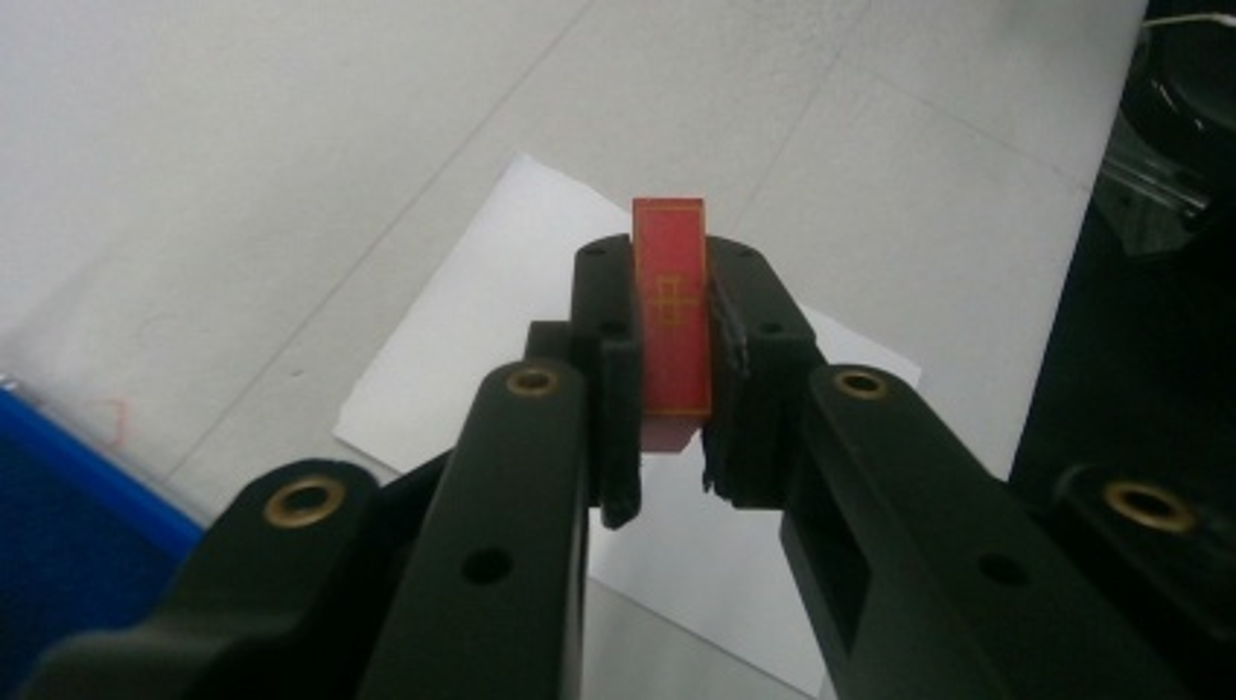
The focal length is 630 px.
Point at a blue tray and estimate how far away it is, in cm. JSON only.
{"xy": [65, 506], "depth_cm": 14.3}
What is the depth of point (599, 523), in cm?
16.6
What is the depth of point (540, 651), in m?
0.047
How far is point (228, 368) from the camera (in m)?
0.173
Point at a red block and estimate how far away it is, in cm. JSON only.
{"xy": [671, 313], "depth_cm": 10.4}
